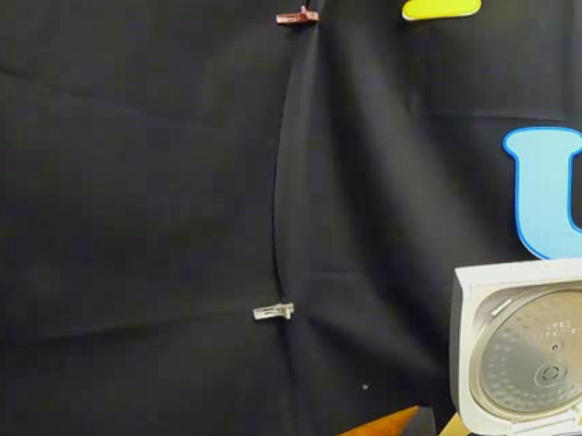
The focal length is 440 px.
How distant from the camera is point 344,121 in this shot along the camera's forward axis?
961 mm

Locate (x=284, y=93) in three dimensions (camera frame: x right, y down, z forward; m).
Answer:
(-0.035, -0.325, 1.017)

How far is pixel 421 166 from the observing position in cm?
86.1

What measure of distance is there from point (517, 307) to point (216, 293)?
0.63m

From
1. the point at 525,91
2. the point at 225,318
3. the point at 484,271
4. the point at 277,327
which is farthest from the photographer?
the point at 277,327

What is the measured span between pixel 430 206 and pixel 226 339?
0.53 meters

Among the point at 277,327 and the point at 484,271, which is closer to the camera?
the point at 484,271

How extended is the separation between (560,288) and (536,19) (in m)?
0.69

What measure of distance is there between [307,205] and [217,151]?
253 millimetres

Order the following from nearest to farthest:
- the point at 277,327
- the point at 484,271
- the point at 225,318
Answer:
the point at 484,271 → the point at 225,318 → the point at 277,327

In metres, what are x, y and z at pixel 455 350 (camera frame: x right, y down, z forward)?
(0.158, 0.157, 0.407)

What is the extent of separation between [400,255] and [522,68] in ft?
1.68

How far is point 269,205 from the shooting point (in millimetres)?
1002

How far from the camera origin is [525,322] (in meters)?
0.39

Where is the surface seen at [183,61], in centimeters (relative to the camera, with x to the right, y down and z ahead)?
(-24.4, -32.4, 80.7)

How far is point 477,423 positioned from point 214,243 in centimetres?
62.4

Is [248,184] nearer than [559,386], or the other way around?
[559,386]

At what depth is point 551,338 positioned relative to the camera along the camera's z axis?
0.40 metres

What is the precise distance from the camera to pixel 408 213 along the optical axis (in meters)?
0.88

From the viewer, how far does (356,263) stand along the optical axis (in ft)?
3.12

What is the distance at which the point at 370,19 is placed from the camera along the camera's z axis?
93.6 centimetres

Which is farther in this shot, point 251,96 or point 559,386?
point 251,96

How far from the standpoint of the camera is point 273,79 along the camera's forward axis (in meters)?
0.99
